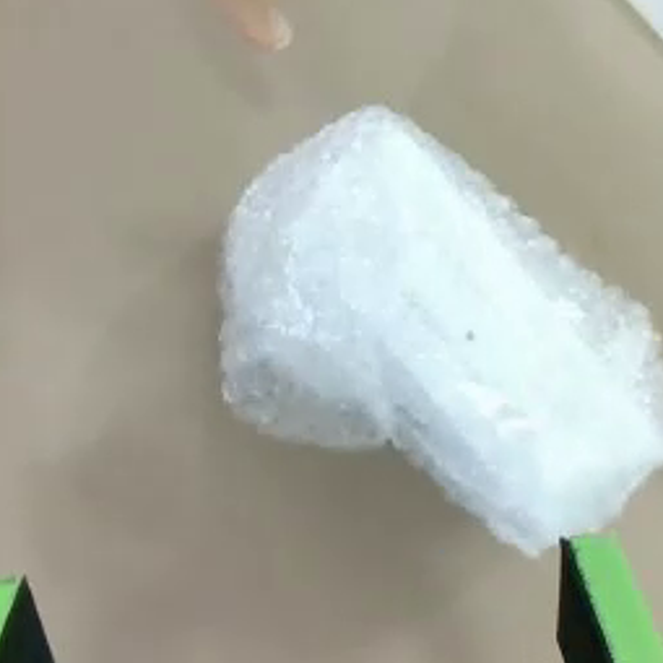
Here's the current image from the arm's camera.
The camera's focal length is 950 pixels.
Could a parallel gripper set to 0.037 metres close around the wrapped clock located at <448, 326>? No
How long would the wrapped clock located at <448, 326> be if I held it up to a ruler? I'd put the wrapped clock located at <448, 326> at 0.148 metres.
